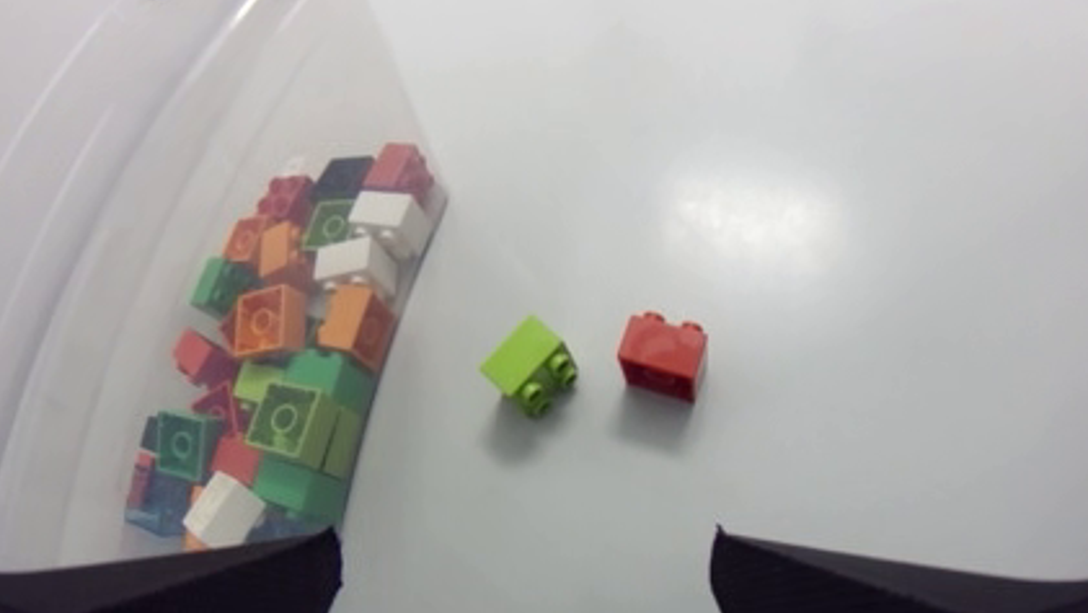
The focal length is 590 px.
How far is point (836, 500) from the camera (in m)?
0.212
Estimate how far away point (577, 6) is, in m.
0.345
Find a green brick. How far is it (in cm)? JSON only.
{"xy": [189, 430], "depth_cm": 16.9}
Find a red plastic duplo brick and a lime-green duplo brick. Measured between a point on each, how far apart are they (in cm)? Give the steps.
Red plastic duplo brick: pixel (665, 347), depth ≈ 21.9 cm
Lime-green duplo brick: pixel (528, 365), depth ≈ 23.3 cm
Gap across the image ≈ 5.3 cm
Depth gap = 23.3 − 21.9 = 1.4 cm
Total distance = √(gap across the image² + depth gap²) = √(5.3² + 1.4²) = 5.5 cm
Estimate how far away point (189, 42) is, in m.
0.243
